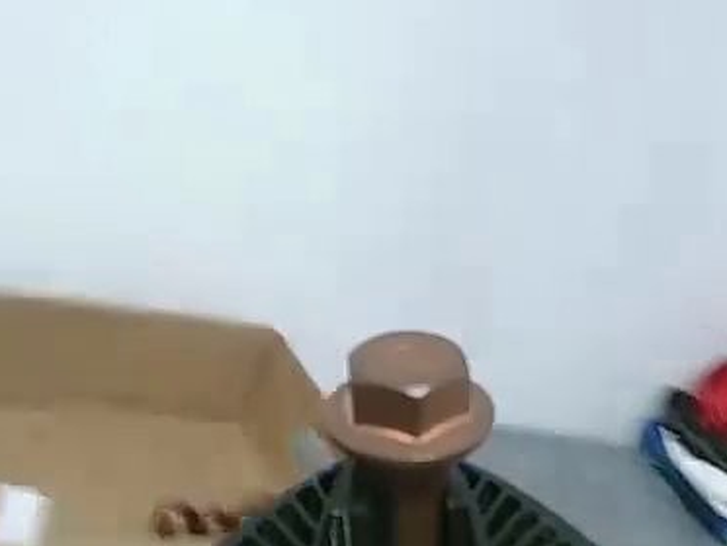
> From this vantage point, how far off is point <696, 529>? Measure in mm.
Its depth is about 666 millimetres.
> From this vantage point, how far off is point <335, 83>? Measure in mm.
Its depth is about 533 millimetres.
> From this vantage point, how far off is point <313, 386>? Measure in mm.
Its depth is about 492 millimetres.
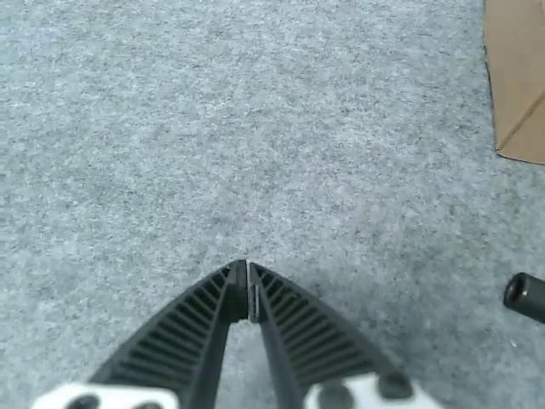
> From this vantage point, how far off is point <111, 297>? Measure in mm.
Its depth is about 180 millimetres.
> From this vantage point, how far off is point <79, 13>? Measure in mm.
Its depth is about 285 millimetres.
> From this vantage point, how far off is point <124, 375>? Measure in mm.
Its depth is about 81 millimetres.
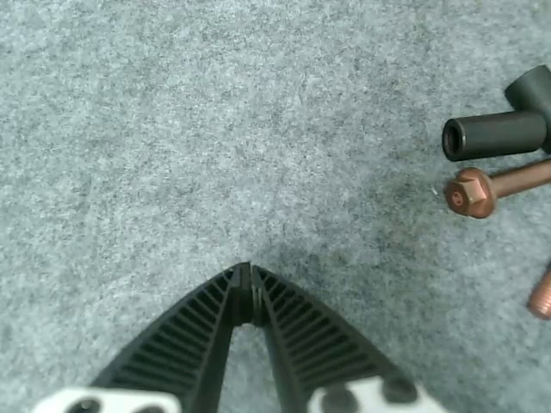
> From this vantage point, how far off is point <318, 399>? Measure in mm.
Its depth is about 71 millimetres.
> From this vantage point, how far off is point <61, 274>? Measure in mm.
Its depth is about 157 millimetres.
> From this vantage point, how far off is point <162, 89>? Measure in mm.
Its depth is about 180 millimetres.
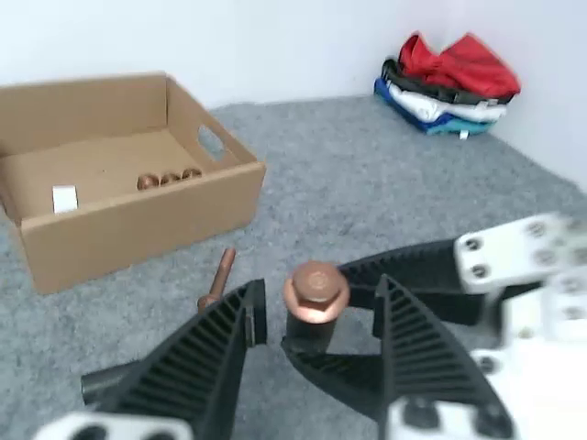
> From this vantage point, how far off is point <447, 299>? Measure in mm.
Its depth is about 147 millimetres.
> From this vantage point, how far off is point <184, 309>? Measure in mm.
Its depth is about 314 millimetres.
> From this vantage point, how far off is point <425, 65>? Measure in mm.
Its depth is about 662 millimetres.
